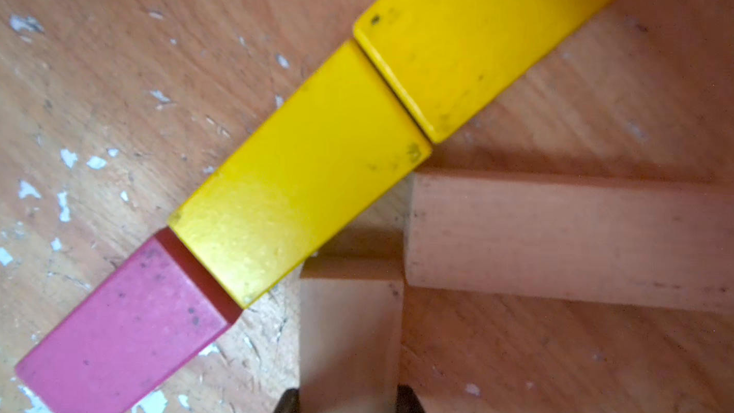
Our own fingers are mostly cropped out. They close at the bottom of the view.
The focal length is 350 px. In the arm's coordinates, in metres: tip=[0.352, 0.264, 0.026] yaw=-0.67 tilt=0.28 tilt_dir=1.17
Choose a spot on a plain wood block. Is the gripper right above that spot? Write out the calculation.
Plain wood block: pixel (349, 332)
Going straight down, the gripper lands at: (351, 408)
Error right in the picture ≈ -0.001 m
Error up in the picture ≈ 0.025 m
Picture right, in the arm's axes = (cos(yaw), sin(yaw)) = (cos(-0.67), sin(-0.67)) = (0.784, -0.621)
Picture up, in the arm's axes = (-sin(yaw), cos(yaw)) = (0.621, 0.784)
Move = error right × picture right + error up × picture up = -0.001 × (0.784, -0.621) + 0.025 × (0.621, 0.784) = (0.015, 0.020) m
Goal = tip + move = (0.352, 0.264) + (0.015, 0.020) = (0.367, 0.284) m
Length of the move = √(0.015² + 0.020²) = 0.025 m
Lined up (within 0.02 m)? 0.025 ≥ 0.02, so no
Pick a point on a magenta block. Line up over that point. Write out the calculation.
Magenta block: pixel (119, 342)
Going straight down, the gripper lands at: (351, 408)
Error right in the picture ≈ -0.060 m
Error up in the picture ≈ 0.019 m
Picture right, in the arm's axes = (cos(yaw), sin(yaw)) = (cos(-0.67), sin(-0.67)) = (0.784, -0.621)
Picture up, in the arm's axes = (-sin(yaw), cos(yaw)) = (0.621, 0.784)
Move = error right × picture right + error up × picture up = -0.060 × (0.784, -0.621) + 0.019 × (0.621, 0.784) = (-0.035, 0.052) m
Goal = tip + move = (0.352, 0.264) + (-0.035, 0.052) = (0.317, 0.316) m
Length of the move = √((-0.035)² + 0.052²) = 0.063 m
Lined up already (within 0.02 m)? 0.063 ≥ 0.02, so no
